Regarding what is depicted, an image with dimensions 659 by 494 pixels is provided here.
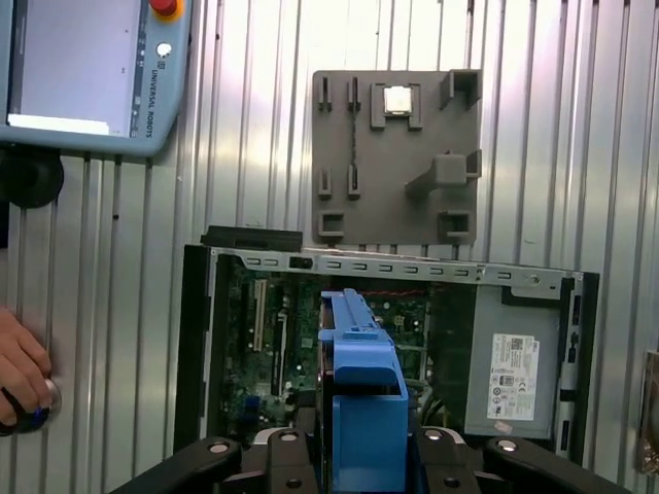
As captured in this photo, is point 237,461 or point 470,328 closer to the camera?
point 237,461

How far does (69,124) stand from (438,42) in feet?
1.542

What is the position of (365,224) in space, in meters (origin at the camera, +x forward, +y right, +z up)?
(0.516, 0.048, 0.034)

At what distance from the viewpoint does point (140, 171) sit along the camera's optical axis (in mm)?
523

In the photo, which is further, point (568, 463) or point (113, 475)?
point (113, 475)

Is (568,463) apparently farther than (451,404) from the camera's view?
No

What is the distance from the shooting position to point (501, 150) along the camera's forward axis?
0.523 m

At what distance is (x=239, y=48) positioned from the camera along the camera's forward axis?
520mm

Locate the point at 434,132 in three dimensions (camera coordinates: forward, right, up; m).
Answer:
(0.513, 0.135, 0.150)

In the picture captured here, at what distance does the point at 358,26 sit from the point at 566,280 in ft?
1.288

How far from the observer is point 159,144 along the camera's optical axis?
0.487m

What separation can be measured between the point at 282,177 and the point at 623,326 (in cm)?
48.4

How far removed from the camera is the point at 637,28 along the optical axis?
0.523 m

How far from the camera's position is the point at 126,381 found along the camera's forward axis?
528 millimetres

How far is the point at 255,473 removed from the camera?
101 mm

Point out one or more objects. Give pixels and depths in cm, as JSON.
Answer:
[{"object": "disk", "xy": [360, 382], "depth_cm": 11.5}, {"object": "teach pendant", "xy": [94, 72], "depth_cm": 48.9}]

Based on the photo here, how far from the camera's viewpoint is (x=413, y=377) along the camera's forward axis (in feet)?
1.647

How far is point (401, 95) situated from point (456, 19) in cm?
13.2
